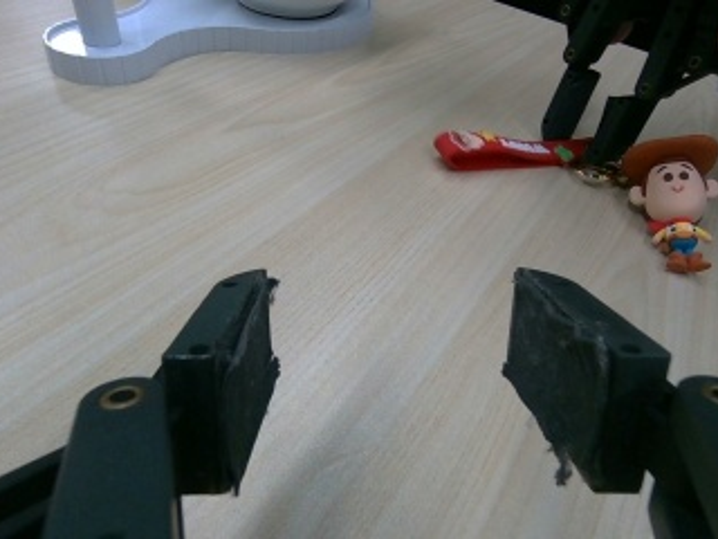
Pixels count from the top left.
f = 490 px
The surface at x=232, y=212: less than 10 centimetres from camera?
Nope.

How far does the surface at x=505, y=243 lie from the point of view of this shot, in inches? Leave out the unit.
8.4

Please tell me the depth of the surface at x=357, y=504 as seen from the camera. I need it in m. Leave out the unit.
0.128

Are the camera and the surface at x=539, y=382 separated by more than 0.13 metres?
Nope.

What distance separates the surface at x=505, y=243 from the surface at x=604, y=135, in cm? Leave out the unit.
9.1

